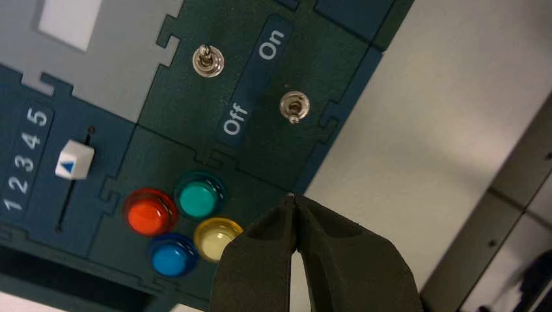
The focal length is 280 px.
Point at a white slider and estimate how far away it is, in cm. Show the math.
Pixel: (74, 160)
Edges: (68, 179), (80, 143)
Span in pixels = √((80 - 68)² + (179 - 143)²) = 38 px
Actual span ≈ 2.1 cm
Distance from the camera = focal length · actual span / span in pixels = 280 · 2.1 / 38 = 15.5 cm
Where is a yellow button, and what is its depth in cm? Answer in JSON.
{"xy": [215, 236], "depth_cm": 17.9}
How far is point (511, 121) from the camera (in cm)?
26.9
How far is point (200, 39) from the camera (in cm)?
15.1
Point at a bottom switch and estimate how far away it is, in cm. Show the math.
Pixel: (294, 106)
Edges: (283, 116), (305, 94)
Span in pixels = √((305 - 283)² + (116 - 94)²) = 31 px
Actual span ≈ 1.8 cm
Distance from the camera = focal length · actual span / span in pixels = 280 · 1.8 / 31 = 16.3 cm
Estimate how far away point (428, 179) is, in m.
0.280
